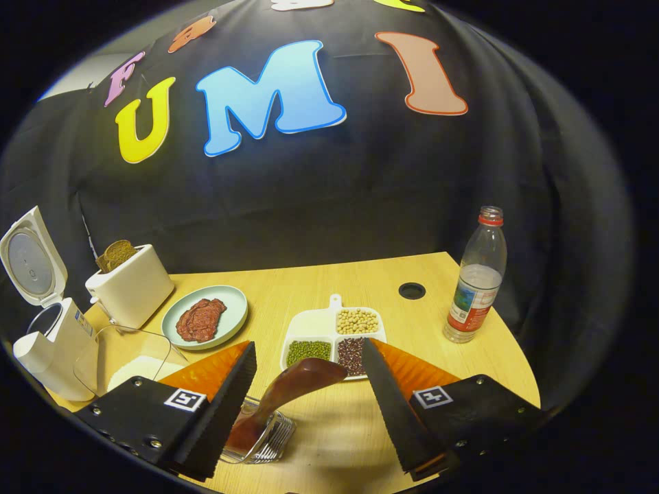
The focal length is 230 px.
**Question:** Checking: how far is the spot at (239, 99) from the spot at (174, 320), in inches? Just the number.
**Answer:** 22.6

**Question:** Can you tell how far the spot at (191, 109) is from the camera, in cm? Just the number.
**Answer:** 35.8

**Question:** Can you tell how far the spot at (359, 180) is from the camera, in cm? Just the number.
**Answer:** 41.4

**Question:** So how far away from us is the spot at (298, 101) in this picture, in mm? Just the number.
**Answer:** 339

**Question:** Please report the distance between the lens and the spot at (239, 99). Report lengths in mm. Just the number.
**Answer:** 343

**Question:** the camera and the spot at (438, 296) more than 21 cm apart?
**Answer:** yes

